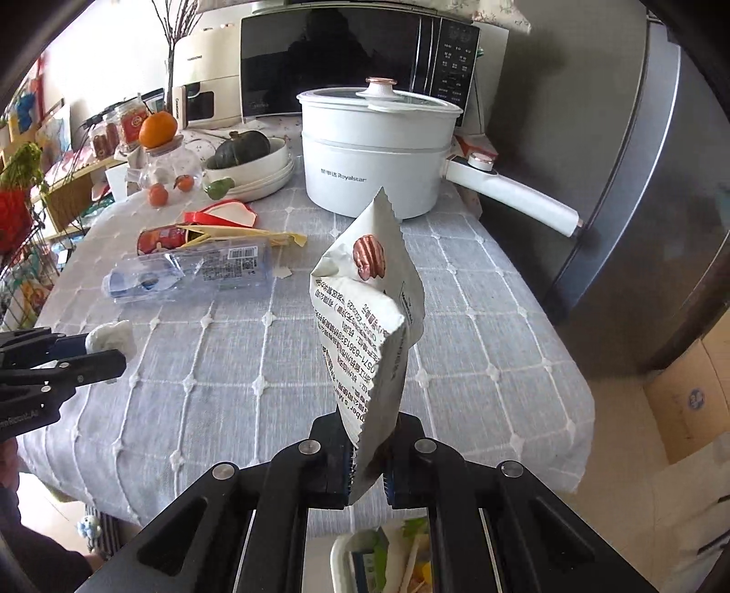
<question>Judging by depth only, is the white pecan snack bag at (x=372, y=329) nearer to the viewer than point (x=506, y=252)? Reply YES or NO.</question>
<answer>YES</answer>
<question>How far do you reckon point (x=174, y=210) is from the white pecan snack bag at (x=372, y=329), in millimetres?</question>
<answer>531 mm</answer>
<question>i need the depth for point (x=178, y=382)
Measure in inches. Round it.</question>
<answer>8 in</answer>
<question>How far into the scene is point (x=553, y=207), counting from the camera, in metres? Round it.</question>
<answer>0.29 m</answer>
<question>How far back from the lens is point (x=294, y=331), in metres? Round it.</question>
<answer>0.26 m</answer>
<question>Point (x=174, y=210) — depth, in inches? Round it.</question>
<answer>16 in</answer>
